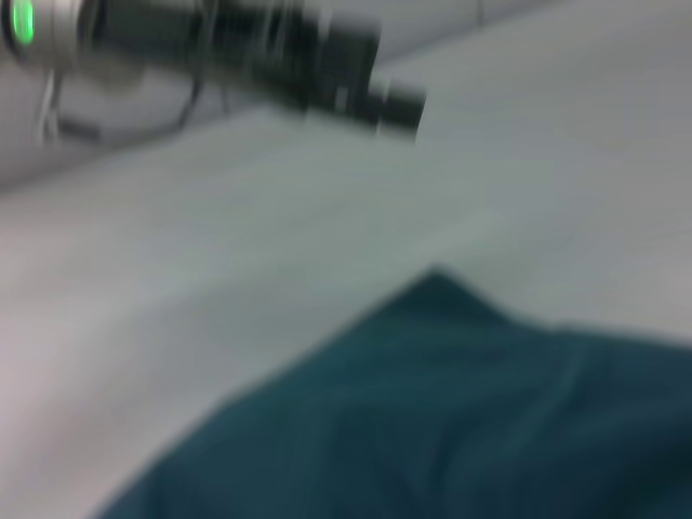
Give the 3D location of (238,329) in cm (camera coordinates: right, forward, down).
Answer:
(-7.2, 41.6, 4.2)

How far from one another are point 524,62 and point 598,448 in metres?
0.580

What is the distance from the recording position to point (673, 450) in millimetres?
269

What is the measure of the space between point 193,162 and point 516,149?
0.340 metres

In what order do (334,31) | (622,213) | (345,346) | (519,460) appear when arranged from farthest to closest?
(622,213)
(345,346)
(334,31)
(519,460)

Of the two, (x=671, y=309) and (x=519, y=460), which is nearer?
(x=519, y=460)

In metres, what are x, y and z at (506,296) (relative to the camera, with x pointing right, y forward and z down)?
(0.090, 0.383, 0.020)

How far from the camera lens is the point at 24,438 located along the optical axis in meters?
0.369

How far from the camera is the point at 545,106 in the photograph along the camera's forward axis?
0.630 m

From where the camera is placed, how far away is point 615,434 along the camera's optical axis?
28.2 cm

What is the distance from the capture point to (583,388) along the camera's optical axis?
30.9cm

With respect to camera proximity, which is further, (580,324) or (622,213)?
(622,213)

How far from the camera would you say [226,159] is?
69.0 centimetres

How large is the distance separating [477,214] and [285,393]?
0.210m

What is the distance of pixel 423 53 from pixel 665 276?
59.2 centimetres

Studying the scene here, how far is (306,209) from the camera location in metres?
0.548

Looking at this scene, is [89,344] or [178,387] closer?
[178,387]

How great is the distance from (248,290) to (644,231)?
26.1 cm

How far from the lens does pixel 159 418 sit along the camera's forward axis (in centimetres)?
35.7

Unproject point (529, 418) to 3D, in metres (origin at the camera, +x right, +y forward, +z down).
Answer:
(0.080, 0.299, 0.071)

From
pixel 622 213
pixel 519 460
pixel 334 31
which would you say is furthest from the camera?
pixel 622 213

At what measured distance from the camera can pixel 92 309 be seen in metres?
0.475

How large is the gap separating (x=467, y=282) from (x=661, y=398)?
13.6 centimetres
